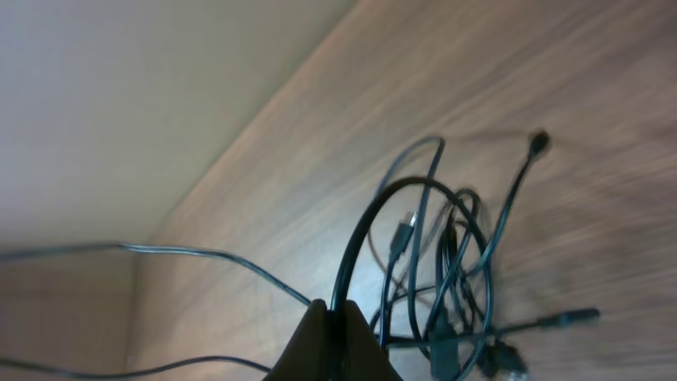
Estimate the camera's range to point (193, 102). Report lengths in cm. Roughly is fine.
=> roughly 57 centimeters
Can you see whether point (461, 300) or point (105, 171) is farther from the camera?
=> point (105, 171)
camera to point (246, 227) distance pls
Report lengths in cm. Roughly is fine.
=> roughly 55 centimeters
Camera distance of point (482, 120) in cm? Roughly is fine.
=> roughly 29 centimeters
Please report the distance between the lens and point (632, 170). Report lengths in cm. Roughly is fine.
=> roughly 21 centimeters
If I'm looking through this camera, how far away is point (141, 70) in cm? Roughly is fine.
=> roughly 50 centimeters
